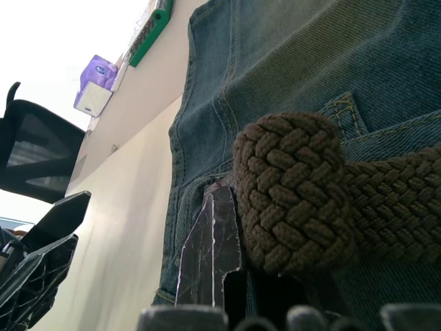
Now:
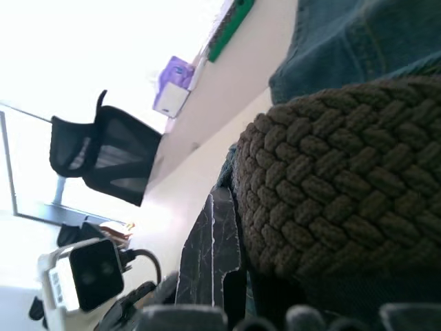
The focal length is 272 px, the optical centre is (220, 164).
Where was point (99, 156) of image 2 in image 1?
[13, 153]
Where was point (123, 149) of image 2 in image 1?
[41, 146]
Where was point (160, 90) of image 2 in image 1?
[82, 89]
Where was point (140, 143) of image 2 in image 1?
[61, 140]
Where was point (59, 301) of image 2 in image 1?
out of view
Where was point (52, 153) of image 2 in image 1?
out of view
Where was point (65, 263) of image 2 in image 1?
out of view
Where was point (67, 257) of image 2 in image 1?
out of view
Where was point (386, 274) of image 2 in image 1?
on the gripper
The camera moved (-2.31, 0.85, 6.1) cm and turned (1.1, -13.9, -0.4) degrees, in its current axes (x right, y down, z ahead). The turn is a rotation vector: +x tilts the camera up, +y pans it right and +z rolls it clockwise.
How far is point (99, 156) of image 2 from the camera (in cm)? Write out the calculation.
In image 1: (13, 153)
Lens distortion: small
With the camera's turn undone = (13, 153) rotated by (-1.1, 13.9, 0.4) degrees = (103, 158)
Disparity in x = 103 - 99 = 4 px, too small to triangulate
Depth ≈ 108.9 cm
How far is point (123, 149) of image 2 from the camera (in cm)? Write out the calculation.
In image 1: (41, 146)
Lens distortion: small
With the camera's turn undone = (41, 146) rotated by (-1.1, 13.9, 0.4) degrees = (124, 152)
Disparity in y = 152 - 149 = 3 px, too small to triangulate
Depth ≈ 105.1 cm
